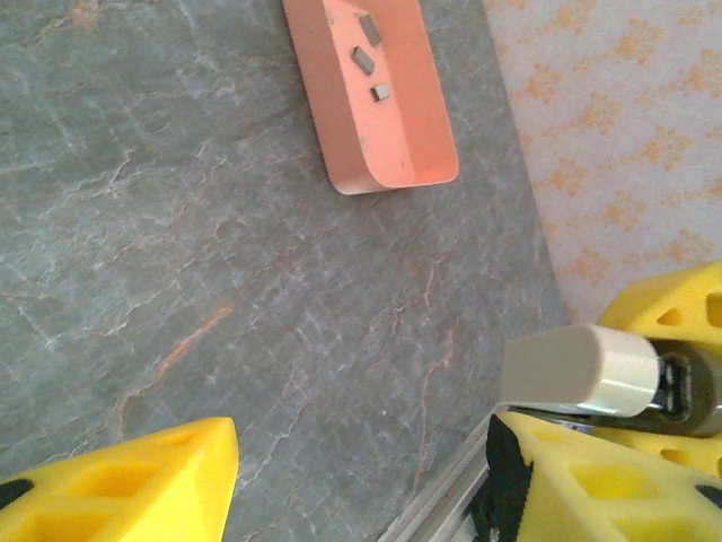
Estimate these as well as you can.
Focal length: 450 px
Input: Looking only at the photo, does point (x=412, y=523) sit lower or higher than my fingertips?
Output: lower
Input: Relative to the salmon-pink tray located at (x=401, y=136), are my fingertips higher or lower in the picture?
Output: lower
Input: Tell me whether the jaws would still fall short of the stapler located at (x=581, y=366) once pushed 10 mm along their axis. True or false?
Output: true
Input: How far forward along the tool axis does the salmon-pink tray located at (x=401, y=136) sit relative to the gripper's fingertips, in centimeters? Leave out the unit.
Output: 35.6
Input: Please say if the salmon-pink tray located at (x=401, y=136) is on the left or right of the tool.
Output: right
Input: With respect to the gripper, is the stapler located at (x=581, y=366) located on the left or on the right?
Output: right
